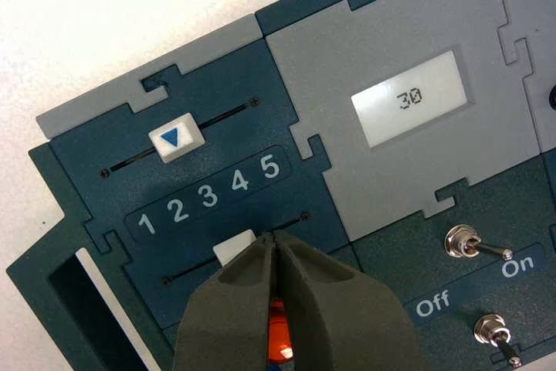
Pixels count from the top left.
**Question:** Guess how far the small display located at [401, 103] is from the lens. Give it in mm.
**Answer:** 147 mm

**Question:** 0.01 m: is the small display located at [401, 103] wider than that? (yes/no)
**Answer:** yes

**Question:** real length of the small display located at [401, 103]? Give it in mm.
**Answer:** 49 mm

